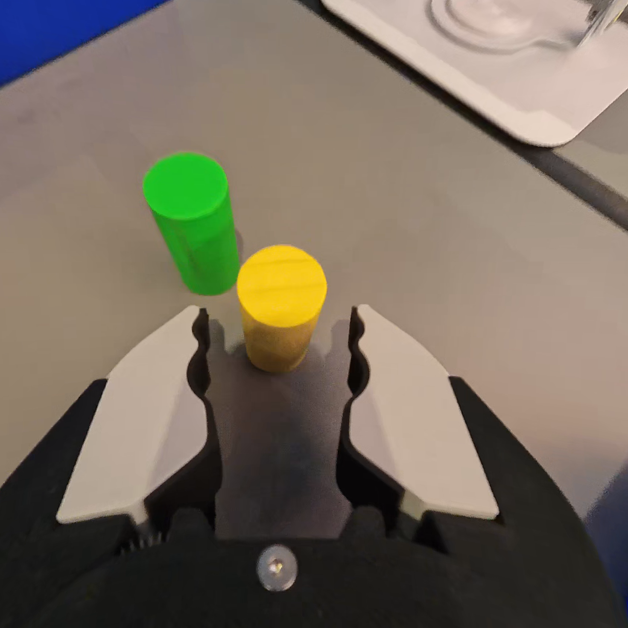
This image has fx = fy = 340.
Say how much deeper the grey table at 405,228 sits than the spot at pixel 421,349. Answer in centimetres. around 10.1 centimetres
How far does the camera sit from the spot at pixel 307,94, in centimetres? around 24.2 centimetres
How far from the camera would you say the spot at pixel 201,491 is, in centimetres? around 7.0 centimetres
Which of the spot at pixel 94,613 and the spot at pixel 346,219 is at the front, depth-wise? the spot at pixel 94,613
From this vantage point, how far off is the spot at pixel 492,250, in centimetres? around 20.8 centimetres
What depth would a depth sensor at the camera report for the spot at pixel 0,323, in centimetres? around 15.4 centimetres
